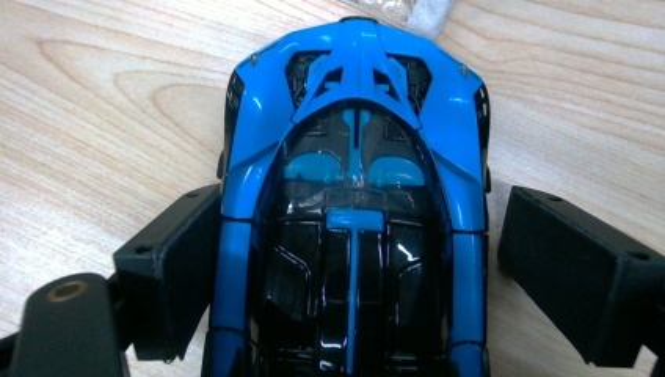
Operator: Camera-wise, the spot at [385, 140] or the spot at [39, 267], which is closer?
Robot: The spot at [385, 140]
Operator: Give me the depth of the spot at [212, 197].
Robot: 7.9 cm
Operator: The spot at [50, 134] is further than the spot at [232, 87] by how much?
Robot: 2.3 cm
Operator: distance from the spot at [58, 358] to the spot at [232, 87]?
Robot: 6.5 cm
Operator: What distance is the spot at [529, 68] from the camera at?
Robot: 11.4 cm
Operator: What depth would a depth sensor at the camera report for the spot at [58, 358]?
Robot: 4.5 cm
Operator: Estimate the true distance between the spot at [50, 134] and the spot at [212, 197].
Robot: 7.4 cm
